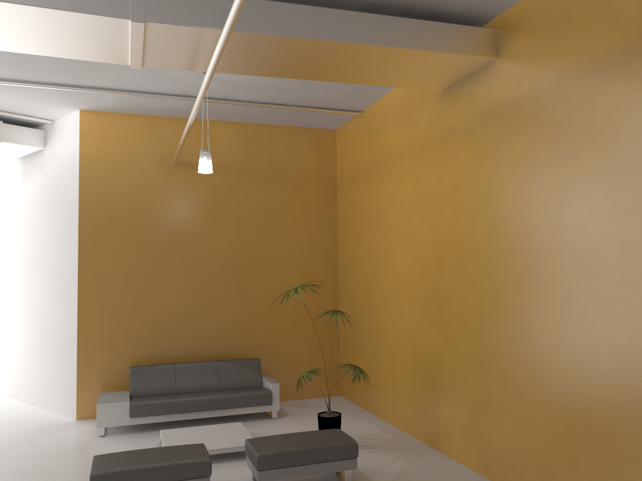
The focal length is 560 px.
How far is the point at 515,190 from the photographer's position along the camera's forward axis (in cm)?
510

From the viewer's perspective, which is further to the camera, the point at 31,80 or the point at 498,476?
the point at 31,80

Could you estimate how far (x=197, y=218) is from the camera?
28.4ft

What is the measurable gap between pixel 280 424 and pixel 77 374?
119 inches

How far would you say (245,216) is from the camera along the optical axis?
8910 millimetres

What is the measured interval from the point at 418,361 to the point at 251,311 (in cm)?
311

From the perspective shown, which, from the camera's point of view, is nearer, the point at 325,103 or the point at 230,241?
the point at 325,103

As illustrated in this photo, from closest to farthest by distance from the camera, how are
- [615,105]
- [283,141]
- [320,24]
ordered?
[615,105], [320,24], [283,141]

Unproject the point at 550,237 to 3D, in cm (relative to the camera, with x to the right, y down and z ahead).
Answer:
(193, -2, 468)

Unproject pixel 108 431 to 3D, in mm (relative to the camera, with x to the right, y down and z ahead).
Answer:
(-2807, 2525, 7353)

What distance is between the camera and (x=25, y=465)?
607 cm

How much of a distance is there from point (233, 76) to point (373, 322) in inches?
153

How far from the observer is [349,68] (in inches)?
216

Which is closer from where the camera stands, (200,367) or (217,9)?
(217,9)

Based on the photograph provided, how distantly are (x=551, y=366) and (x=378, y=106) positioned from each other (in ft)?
14.8

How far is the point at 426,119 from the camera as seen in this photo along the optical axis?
663cm

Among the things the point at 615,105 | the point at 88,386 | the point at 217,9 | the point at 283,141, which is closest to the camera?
the point at 615,105

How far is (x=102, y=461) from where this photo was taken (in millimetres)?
4898

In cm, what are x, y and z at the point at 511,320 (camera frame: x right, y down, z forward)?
(176, 74, 514)

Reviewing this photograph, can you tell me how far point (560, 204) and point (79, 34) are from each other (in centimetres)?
417

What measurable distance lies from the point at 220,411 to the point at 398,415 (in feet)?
7.89

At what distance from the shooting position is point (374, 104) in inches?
316

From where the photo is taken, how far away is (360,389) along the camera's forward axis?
8.45 meters
